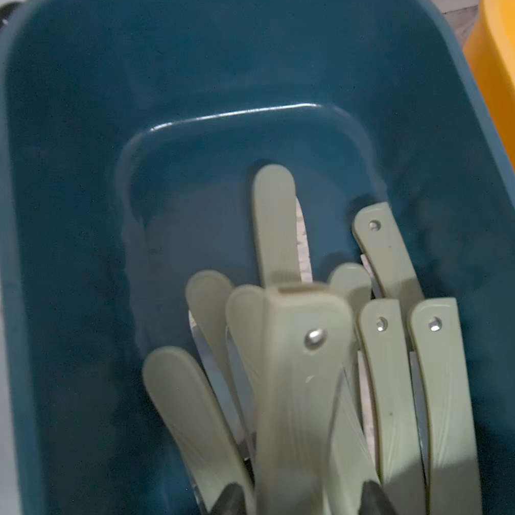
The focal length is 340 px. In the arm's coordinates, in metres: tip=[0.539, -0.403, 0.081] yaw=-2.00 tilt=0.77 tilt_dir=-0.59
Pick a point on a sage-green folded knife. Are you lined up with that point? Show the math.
Sage-green folded knife: at (299, 401)
Going straight down, the gripper lands at: (299, 490)
Gap right in the image ≈ -0.001 m
Gap up in the image ≈ 0.025 m
Image right, in the arm's axes = (cos(yaw), sin(yaw)) = (cos(-2.00), sin(-2.00)) = (-0.416, -0.909)
Image up, in the arm's axes = (-sin(yaw), cos(yaw)) = (0.909, -0.416)
Move = gap right · image right + gap up · image up = -0.001 · (-0.416, -0.909) + 0.025 · (0.909, -0.416) = (0.023, -0.009) m
Goal = tip + move = (0.539, -0.403) + (0.023, -0.009) = (0.562, -0.412) m
Length of the move = √(0.023² + (-0.009)²) = 0.025 m
Lined up (within 0.02 m)? 0.025 ≥ 0.02, so no
